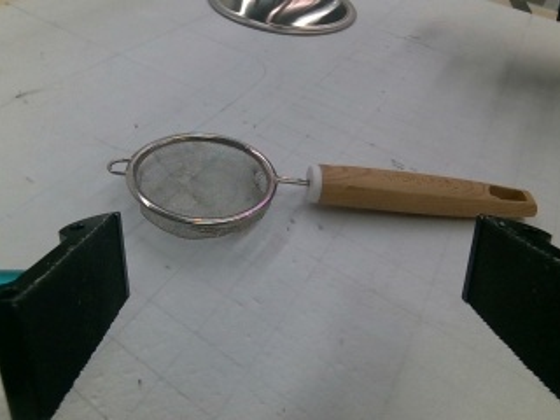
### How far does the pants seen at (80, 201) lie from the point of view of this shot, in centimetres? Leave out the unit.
pants not visible

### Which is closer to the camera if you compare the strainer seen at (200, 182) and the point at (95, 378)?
point at (95, 378)

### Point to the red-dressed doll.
no red-dressed doll in this image

